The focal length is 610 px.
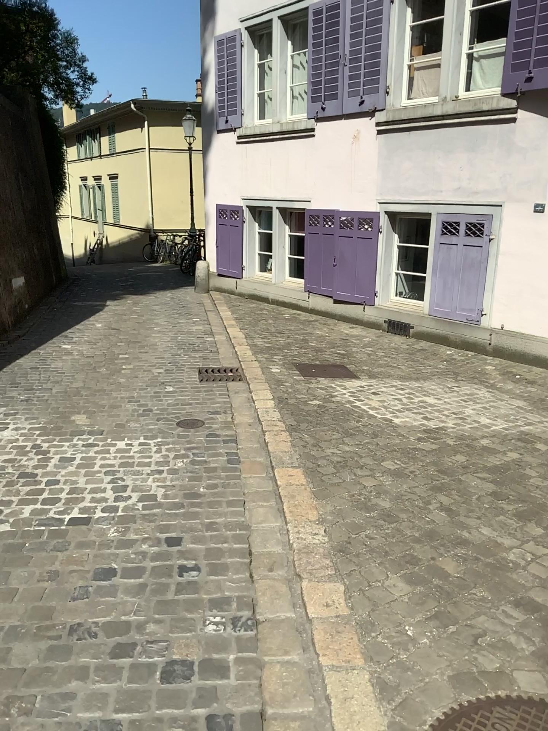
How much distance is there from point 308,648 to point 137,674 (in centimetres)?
53

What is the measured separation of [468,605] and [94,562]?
1.41m

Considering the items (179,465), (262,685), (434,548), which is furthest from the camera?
(179,465)

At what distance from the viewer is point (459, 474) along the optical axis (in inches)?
130

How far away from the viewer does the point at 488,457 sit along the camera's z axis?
3602mm

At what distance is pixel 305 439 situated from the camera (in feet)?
12.1

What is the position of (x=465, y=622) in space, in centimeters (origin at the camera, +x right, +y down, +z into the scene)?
(64, 88, 206)

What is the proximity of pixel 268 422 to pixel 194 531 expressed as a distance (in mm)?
1474

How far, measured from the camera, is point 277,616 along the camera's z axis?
209 centimetres

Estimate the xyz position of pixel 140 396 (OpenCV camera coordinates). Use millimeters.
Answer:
(-1037, 257, 4668)

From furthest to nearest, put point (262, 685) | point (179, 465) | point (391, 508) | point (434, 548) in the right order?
point (179, 465)
point (391, 508)
point (434, 548)
point (262, 685)

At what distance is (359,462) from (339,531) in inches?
31.3

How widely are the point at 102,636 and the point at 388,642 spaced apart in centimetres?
91

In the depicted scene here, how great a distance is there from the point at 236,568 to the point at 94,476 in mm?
1129

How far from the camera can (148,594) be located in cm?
219

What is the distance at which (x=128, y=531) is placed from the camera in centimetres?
260

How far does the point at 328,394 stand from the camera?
4711mm

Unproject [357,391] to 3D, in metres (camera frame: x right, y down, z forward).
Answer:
(0.65, 0.22, 4.82)

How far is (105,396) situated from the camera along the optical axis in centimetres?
464

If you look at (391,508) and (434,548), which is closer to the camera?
(434,548)

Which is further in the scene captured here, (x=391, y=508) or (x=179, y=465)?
(x=179, y=465)

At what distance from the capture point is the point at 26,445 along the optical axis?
354cm

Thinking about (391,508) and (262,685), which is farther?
(391,508)
